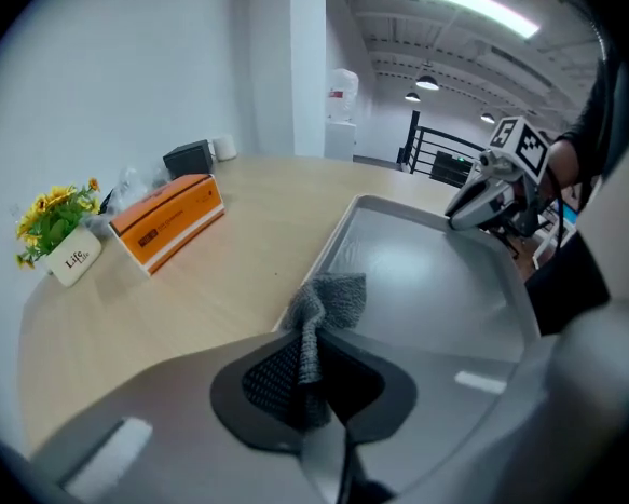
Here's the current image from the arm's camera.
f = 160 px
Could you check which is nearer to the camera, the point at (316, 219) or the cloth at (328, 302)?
The cloth at (328, 302).
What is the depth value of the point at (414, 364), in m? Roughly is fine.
0.10m.
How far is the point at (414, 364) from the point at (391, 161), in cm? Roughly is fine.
478cm.
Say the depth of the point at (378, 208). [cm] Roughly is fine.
24cm.
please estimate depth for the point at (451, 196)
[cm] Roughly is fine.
35cm.
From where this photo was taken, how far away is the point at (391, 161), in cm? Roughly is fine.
371cm.
